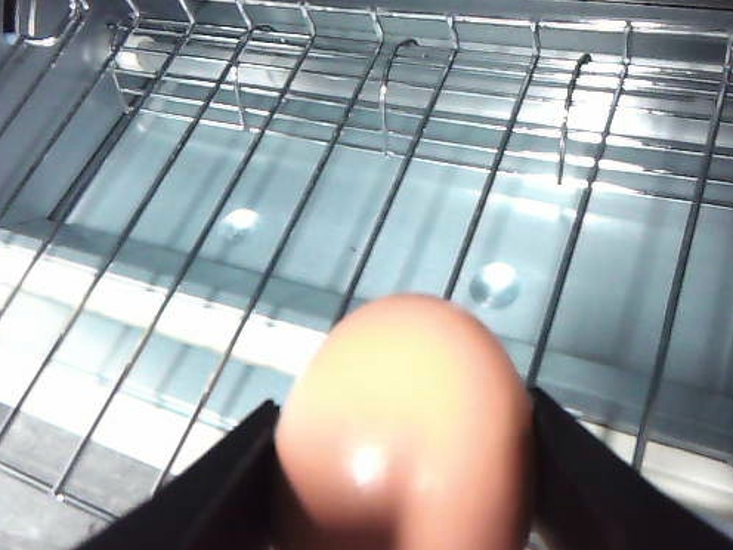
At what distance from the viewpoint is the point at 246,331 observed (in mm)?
211

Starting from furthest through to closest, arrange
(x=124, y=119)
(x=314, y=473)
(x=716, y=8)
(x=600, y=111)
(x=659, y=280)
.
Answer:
(x=124, y=119), (x=716, y=8), (x=600, y=111), (x=659, y=280), (x=314, y=473)

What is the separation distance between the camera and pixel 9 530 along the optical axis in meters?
0.237

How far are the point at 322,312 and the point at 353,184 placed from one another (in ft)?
0.201

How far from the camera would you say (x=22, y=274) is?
0.765 feet

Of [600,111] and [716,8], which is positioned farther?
[716,8]

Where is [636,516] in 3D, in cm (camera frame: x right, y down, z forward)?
(3.2, 2.9, 7.8)

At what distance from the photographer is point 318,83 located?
0.277 metres

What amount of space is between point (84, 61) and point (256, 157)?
3.15 inches

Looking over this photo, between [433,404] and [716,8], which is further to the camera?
[716,8]

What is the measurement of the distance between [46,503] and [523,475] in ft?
0.661

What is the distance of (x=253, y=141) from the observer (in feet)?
0.921

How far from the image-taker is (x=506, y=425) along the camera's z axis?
9.5 cm

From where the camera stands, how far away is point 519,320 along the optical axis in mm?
210

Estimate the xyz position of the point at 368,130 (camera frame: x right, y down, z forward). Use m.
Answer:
(0.001, -0.058, 0.265)

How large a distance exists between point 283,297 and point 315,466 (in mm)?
137

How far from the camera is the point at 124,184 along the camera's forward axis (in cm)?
28.7
